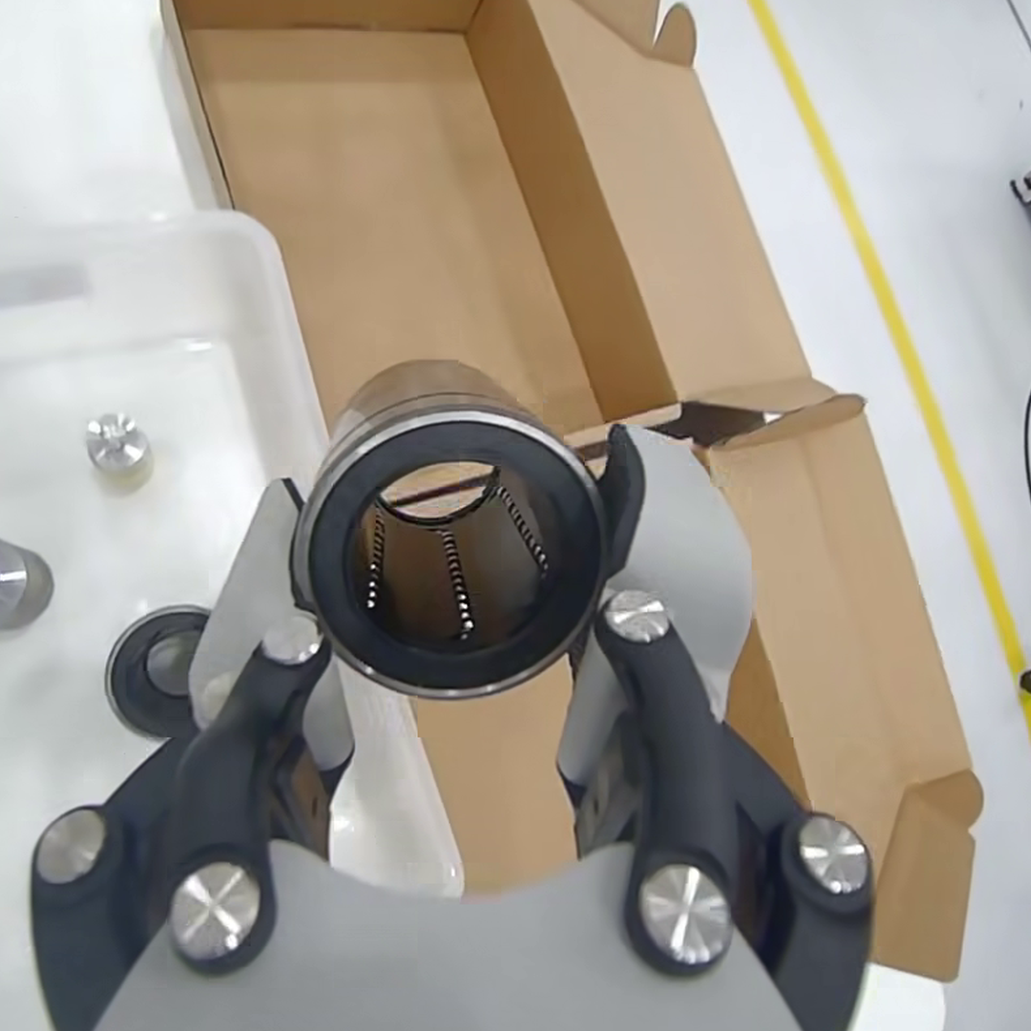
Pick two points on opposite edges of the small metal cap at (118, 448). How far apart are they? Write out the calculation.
Physical span ≈ 2.7 cm
Edges: (106, 412), (127, 473)
Span in pixels = sqrt((127 - 106)^2 + (473 - 412)^2) = 65 px
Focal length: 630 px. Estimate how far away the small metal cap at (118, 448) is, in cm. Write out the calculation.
Distance from the camera = focal length * physical span / span in pixels = 630 * 2.7 / 65 = 26.2 cm
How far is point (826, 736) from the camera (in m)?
0.395
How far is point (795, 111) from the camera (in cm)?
172.4
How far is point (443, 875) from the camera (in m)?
0.239
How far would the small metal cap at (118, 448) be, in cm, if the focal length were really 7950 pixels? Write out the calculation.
Distance from the camera = focal length * physical span / span in pixels = 7950 * 2.7 / 65 = 330.2 cm
